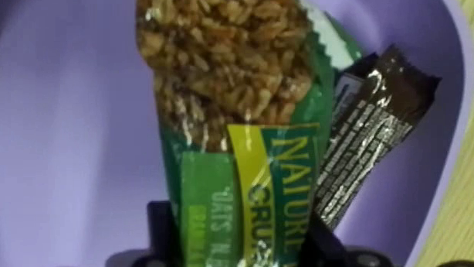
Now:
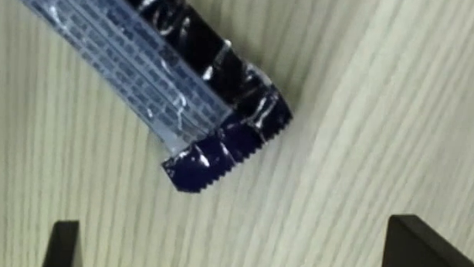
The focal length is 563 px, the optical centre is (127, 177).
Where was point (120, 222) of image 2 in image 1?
out of view
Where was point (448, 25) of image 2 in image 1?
out of view
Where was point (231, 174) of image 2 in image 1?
out of view
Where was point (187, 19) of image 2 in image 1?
out of view
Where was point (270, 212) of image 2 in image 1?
out of view
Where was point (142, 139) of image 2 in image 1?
out of view
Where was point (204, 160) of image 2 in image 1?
out of view
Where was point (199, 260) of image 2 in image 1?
out of view
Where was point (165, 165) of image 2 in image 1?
out of view
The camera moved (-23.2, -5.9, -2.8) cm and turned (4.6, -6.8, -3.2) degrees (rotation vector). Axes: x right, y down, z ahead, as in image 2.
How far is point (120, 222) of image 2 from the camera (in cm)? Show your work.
Match in image 1: out of view, so can't triangulate
Estimated depth: about 22.0 cm
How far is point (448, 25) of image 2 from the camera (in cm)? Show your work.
Match in image 1: out of view, so can't triangulate
Estimated depth: about 18.8 cm
